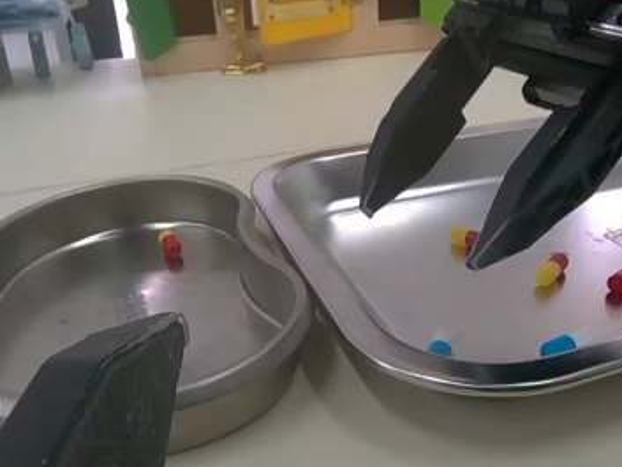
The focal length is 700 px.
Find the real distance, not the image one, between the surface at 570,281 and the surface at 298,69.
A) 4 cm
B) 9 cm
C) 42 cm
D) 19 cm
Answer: C
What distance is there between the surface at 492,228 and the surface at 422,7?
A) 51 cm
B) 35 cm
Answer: A
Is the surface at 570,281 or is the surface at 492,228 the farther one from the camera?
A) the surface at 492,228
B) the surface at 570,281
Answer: B
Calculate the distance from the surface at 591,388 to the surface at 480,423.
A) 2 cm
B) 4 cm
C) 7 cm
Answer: B
